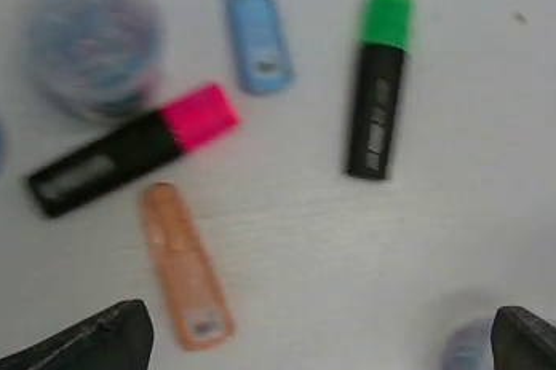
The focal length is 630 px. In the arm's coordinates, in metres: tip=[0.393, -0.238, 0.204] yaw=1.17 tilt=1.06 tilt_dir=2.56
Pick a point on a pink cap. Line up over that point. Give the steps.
Pink cap: at (202, 115)
Going straight down, the gripper lands at: (230, 328)
Offset right in the image: about -0.018 m
Offset up in the image: about 0.104 m
Image right, in the arm's axes = (cos(yaw), sin(yaw)) = (cos(1.17), sin(1.17)) = (0.390, 0.921)
Image up, in the arm's axes = (-sin(yaw), cos(yaw)) = (-0.921, 0.390)
Move = offset right * image right + offset up * image up = -0.018 * (0.390, 0.921) + 0.104 * (-0.921, 0.390) = (-0.103, 0.024) m
Goal = tip + move = (0.393, -0.238) + (-0.103, 0.024) = (0.290, -0.214) m
Length of the move = sqrt((-0.103)^2 + 0.024^2) = 0.106 m
Lined up to begin with (within 0.02 m)? 0.106 >= 0.02, so no
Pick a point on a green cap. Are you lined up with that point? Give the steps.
Green cap: at (390, 7)
Going straight down, the gripper lands at: (230, 328)
Offset right in the image: about 0.081 m
Offset up in the image: about 0.175 m
Image right, in the arm's axes = (cos(yaw), sin(yaw)) = (cos(1.17), sin(1.17)) = (0.390, 0.921)
Image up, in the arm's axes = (-sin(yaw), cos(yaw)) = (-0.921, 0.390)
Move = offset right * image right + offset up * image up = 0.081 * (0.390, 0.921) + 0.175 * (-0.921, 0.390) = (-0.130, 0.143) m
Goal = tip + move = (0.393, -0.238) + (-0.130, 0.143) = (0.263, -0.095) m
Length of the move = sqrt((-0.130)^2 + 0.143^2) = 0.193 m
Lined up (within 0.02 m)? 0.193 >= 0.02, so no
